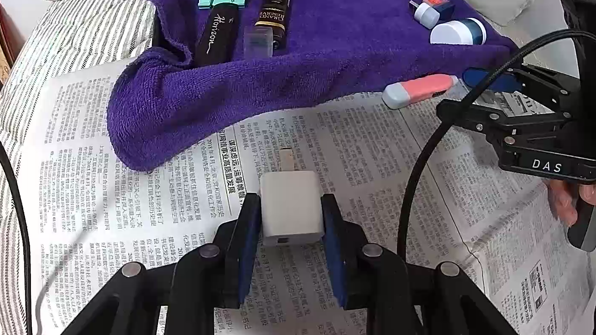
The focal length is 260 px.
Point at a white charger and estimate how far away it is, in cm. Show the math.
Position in the image: (292, 206)
Edge pixels: (260, 198), (322, 195)
Size in pixels = sqrt((322 - 260)^2 + (198 - 195)^2) = 62 px
Physical size ≈ 2.6 cm
Depth = focal length * physical size / size in pixels = 260 * 2.6 / 62 = 10.9 cm
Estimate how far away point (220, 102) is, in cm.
13.3
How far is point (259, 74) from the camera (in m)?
0.13
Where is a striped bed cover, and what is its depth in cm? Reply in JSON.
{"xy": [81, 19], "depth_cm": 19.9}
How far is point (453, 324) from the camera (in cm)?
4.2
